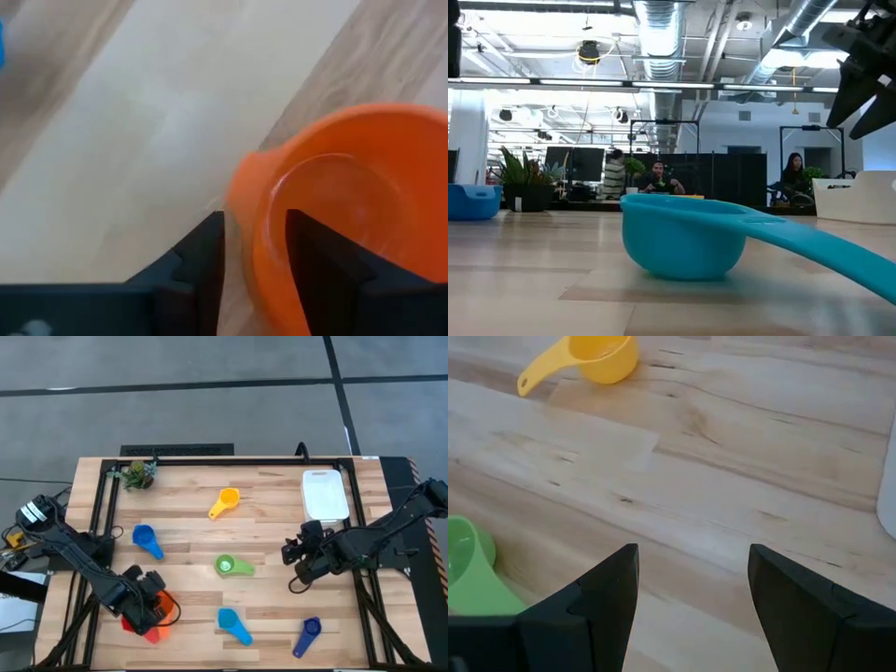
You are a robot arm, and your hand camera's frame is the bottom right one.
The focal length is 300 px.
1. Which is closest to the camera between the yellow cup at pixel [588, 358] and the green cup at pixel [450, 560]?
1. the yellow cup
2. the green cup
2
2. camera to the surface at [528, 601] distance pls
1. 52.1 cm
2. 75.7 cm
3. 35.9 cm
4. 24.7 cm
4
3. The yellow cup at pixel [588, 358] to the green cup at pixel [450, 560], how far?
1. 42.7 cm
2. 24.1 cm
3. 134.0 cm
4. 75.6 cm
2
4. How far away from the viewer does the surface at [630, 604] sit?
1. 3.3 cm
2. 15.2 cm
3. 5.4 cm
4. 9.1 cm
4
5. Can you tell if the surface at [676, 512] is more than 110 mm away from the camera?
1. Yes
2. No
1
